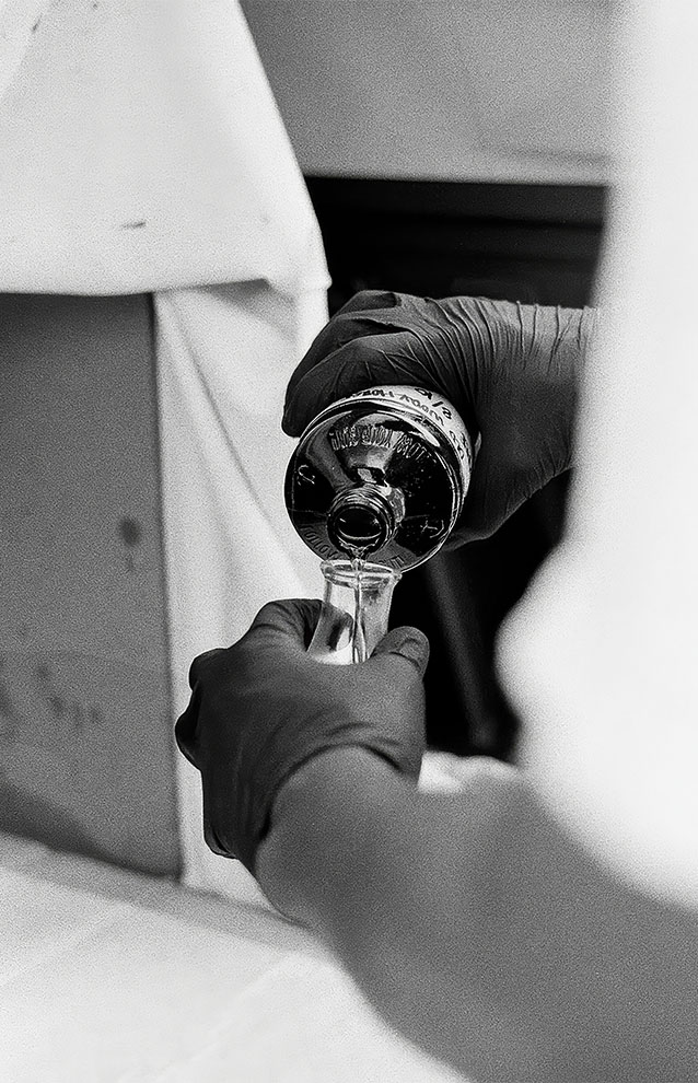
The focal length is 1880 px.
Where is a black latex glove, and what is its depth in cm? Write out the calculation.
Position in the image: (472, 374)
Edges: (318, 335), (572, 418)
Apparent span = sqrt((572 - 318)^2 + (418 - 335)^2) = 267 px
Physical span ≈ 13.0 cm
Distance = focal length * physical span / apparent span = 1880 * 13.0 / 267 = 91.5 cm
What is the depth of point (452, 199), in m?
1.205
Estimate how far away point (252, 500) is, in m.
1.086
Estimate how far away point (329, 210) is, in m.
1.252
